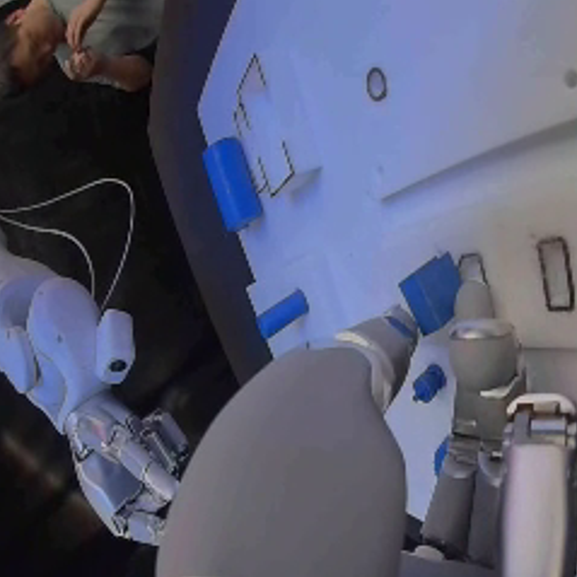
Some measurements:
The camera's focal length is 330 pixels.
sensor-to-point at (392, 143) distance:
14.3 centimeters
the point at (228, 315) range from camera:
50.3 centimeters
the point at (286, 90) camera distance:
19.3 centimeters
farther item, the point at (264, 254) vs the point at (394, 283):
the point at (264, 254)
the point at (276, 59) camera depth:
19.1 centimeters
